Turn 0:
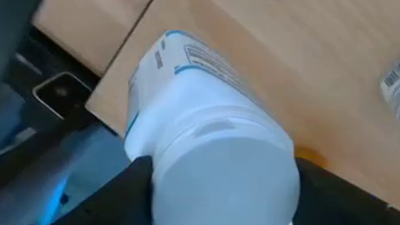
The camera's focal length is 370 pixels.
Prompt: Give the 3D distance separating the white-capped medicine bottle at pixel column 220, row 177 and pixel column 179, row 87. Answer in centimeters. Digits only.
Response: 3.3

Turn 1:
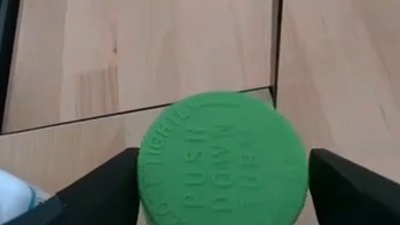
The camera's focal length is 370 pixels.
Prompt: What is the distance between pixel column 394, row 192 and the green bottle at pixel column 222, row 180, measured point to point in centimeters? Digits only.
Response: 3.7

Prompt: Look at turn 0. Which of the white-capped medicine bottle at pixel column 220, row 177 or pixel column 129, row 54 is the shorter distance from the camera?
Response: white-capped medicine bottle at pixel column 220, row 177

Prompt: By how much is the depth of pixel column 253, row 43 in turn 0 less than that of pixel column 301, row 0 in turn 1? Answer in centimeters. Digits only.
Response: 8.7

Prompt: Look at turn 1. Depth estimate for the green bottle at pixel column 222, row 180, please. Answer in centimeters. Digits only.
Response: 9.0

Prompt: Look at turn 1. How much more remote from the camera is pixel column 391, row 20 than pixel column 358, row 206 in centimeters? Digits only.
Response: 19.4

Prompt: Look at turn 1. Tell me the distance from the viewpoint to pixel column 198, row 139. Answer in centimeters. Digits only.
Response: 9.4

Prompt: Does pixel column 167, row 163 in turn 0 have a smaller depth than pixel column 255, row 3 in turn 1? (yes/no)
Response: yes

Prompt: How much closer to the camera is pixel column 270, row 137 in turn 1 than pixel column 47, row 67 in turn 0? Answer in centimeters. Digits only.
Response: 19.8

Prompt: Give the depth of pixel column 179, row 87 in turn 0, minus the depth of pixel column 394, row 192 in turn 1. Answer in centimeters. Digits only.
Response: 3.1

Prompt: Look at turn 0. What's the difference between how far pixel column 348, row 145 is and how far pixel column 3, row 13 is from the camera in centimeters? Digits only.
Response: 13.3

